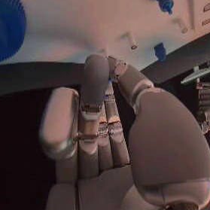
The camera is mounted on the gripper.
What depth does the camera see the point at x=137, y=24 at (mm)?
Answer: Roughly 105 millimeters.
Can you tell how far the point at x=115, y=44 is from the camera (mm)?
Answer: Roughly 135 millimeters.
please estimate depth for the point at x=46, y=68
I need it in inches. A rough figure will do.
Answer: Roughly 6 inches.
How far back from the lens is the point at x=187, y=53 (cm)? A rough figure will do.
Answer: Roughly 21 centimeters.
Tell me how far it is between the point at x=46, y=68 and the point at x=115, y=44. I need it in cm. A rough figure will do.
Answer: Roughly 11 centimeters.
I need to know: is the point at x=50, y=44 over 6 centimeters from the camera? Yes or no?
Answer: Yes.
